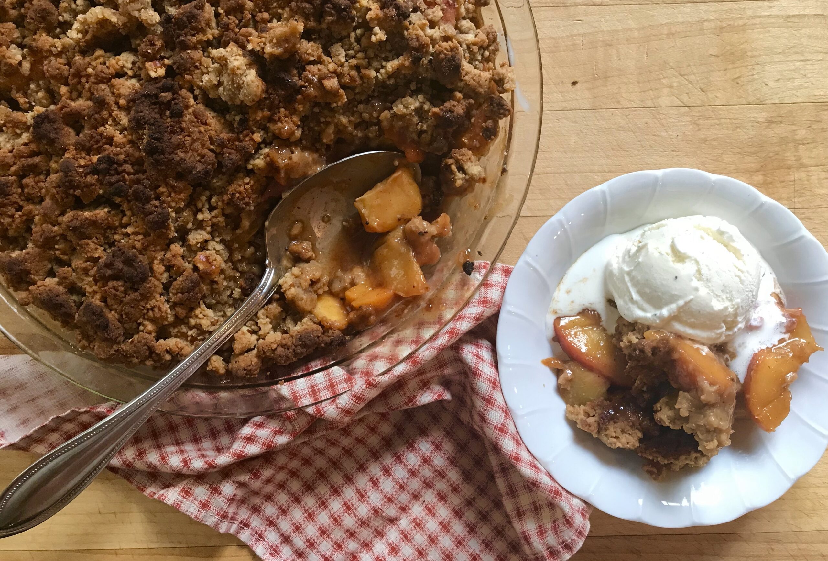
(1) In terms of depth, which comes first from the camera: point column 121, row 13 or the baked peach slice at column 778, row 372?
Solution: point column 121, row 13
(2) Where along the depth axis is the scoop of vanilla ice cream at column 687, row 277, counting from the camera, in cm? No need to be exact.
Solution: approx. 30 cm
(3) How much distance separates the camera from the spoon bowl at column 327, row 204, in cm? No need to be exact.
Solution: approx. 28 cm
